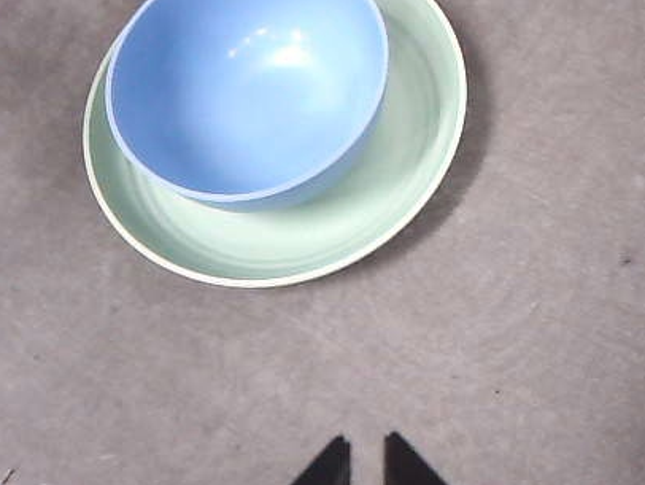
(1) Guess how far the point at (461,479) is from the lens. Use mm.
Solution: Around 311 mm
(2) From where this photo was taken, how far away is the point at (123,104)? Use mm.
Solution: Around 356 mm
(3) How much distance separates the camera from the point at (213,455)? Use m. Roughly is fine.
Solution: Around 0.34 m
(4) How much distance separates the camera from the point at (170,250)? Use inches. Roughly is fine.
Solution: Around 14 in
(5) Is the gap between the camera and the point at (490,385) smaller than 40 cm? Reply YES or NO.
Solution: YES
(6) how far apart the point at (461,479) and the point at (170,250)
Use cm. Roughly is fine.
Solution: Around 18 cm
